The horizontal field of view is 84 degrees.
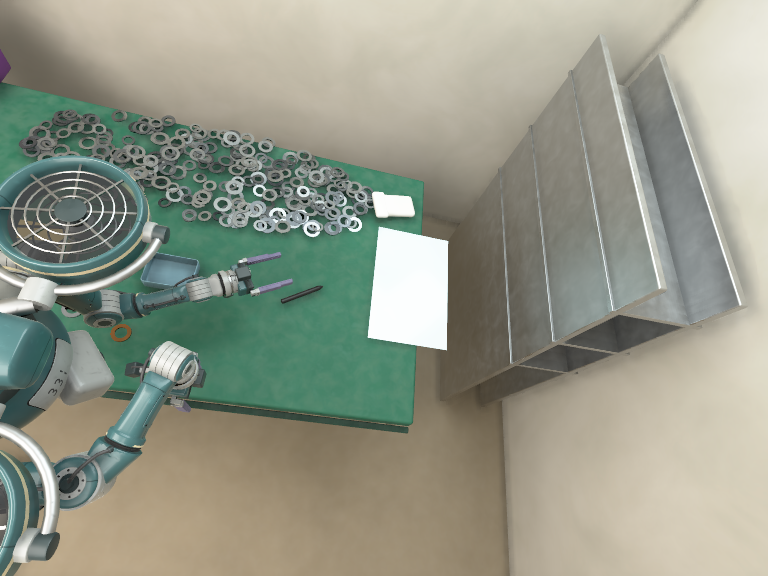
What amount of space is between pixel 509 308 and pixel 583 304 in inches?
16.45

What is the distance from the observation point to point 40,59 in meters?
1.812

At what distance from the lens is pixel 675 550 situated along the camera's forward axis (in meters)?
1.150

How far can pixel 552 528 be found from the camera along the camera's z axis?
164.6 cm

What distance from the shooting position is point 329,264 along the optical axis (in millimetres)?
1448

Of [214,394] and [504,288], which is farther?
[504,288]

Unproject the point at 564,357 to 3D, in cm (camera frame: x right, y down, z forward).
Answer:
(66.0, 25.4, 155.3)

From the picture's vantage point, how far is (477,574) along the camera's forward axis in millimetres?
1832

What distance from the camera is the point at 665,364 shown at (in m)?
1.284

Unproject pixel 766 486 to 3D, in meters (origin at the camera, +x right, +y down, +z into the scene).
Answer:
(0.870, 0.452, 0.967)

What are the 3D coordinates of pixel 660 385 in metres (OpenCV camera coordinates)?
(0.838, 0.295, 1.288)

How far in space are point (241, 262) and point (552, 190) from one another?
1.032 metres

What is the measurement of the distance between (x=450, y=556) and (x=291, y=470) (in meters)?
0.781

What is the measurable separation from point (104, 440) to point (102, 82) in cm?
185.0

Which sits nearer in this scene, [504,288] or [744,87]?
[744,87]

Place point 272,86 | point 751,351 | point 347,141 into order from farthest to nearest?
point 347,141
point 272,86
point 751,351

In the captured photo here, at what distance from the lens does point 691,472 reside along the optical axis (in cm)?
114.5

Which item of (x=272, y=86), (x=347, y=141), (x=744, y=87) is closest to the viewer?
(x=744, y=87)

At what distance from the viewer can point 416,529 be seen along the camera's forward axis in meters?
1.847

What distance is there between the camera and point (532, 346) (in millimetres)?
1386

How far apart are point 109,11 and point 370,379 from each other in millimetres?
1679

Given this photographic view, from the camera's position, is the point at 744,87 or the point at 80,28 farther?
the point at 80,28

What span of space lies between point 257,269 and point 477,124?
47.97 inches
